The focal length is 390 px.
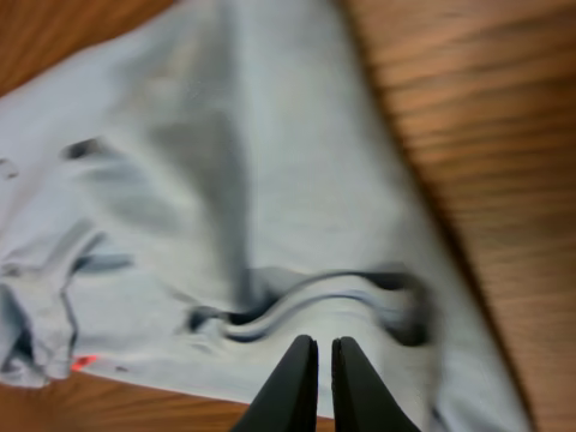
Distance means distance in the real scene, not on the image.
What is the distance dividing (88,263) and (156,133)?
0.160m

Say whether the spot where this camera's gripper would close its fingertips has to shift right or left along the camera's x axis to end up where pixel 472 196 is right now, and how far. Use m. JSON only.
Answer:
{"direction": "right", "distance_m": 0.058}

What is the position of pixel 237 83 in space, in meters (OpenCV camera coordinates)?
(-0.018, -0.048, 0.143)

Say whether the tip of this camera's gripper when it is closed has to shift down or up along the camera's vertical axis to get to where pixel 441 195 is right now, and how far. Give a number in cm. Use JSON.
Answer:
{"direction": "up", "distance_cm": 4.2}

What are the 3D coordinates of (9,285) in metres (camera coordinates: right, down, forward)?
(-0.222, 0.055, 0.331)

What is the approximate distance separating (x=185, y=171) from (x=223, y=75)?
1.49 inches

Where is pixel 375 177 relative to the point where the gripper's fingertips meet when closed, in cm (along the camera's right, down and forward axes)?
(2.3, -4.9, 4.4)

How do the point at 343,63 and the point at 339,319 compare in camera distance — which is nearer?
the point at 343,63

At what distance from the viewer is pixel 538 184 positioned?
12.2 centimetres

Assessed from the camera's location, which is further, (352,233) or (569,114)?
(352,233)

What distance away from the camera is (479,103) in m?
0.121

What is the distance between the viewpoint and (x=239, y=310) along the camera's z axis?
18.1 centimetres

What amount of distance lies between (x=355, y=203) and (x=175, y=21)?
0.102 meters

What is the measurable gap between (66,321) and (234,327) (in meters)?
0.201

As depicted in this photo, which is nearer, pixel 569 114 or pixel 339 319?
pixel 569 114

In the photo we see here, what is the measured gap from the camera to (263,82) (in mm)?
140

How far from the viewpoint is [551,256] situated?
13.0cm

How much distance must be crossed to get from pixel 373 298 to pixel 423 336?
2.8cm

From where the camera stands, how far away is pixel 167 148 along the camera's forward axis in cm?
14.8

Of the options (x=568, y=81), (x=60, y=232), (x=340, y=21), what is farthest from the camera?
(x=60, y=232)

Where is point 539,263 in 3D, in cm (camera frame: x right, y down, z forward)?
(9.1, 1.7, 13.3)

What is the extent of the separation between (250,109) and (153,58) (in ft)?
0.187

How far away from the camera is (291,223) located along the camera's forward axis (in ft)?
0.522

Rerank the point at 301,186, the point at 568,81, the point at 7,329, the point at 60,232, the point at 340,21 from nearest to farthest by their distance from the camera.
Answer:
the point at 568,81
the point at 340,21
the point at 301,186
the point at 60,232
the point at 7,329

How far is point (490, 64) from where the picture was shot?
0.115 meters

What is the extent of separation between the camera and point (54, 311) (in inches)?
12.76

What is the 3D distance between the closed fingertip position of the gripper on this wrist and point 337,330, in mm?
80
